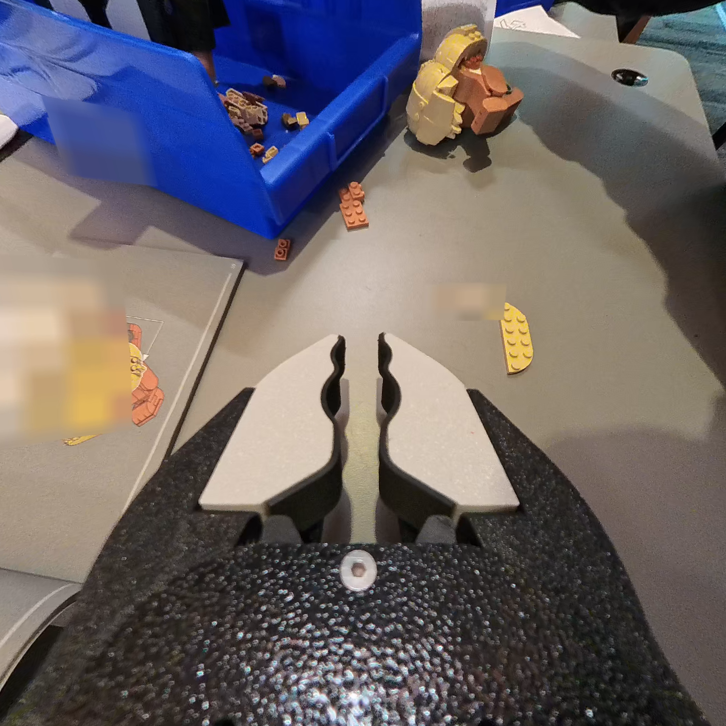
The distance between the lens and the open instruction booklet located at column 98, row 491 is 0.14 metres.
The distance of pixel column 692, row 87 from the yellow half-round plate located at column 516, row 340 is about 0.38 metres.
Pixel column 715, row 191 and the blue bin located at column 220, row 169 differ in depth, and the closer of them is the blue bin located at column 220, row 169.
